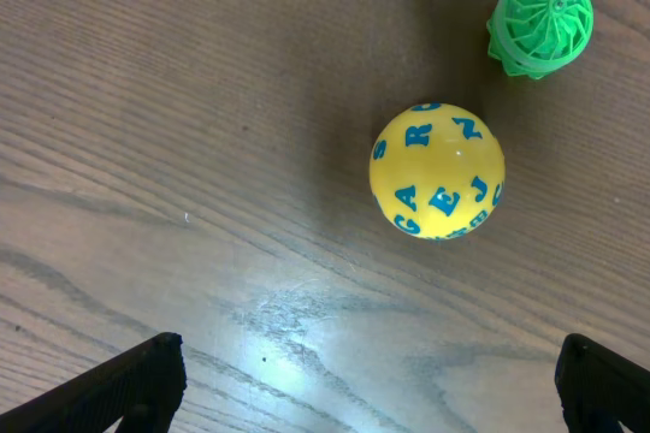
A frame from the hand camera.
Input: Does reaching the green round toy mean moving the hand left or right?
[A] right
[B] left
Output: [A] right
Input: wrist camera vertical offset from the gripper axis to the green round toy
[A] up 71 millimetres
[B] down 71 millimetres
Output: [A] up 71 millimetres
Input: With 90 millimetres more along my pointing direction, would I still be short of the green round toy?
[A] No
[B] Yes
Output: [B] Yes
